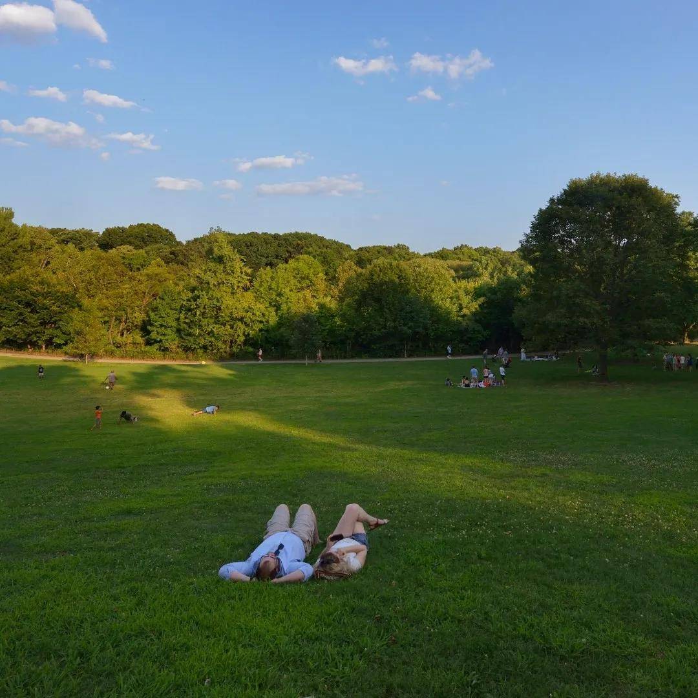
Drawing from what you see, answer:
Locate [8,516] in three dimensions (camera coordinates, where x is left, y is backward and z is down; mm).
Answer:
(5749, -8594, 2833)

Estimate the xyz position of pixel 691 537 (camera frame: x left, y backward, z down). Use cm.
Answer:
(-474, -705, 261)

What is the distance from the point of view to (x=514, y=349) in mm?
61656

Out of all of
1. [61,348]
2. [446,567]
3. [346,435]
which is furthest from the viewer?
[61,348]

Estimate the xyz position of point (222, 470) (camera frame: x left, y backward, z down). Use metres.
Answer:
(3.10, -12.47, 2.97)

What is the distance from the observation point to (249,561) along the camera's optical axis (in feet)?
19.2

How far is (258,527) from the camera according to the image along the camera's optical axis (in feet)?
25.7

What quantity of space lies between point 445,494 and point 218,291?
167ft

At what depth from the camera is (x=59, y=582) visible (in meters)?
5.38

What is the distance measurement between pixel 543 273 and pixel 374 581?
99.4 ft

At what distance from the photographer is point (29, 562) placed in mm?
6102

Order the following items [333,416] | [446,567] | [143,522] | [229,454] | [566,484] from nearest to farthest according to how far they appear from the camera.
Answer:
[446,567], [143,522], [566,484], [229,454], [333,416]

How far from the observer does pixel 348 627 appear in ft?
14.7

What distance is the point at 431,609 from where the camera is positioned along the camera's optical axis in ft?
15.8

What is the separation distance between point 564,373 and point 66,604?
3671 cm

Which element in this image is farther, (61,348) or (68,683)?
(61,348)

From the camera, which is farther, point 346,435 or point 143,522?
point 346,435

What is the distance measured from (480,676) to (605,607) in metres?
1.82

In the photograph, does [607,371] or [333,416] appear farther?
[607,371]

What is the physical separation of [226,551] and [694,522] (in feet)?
22.6

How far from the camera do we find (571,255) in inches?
1228

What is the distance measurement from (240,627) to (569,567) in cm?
387

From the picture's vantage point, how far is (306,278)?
6869cm
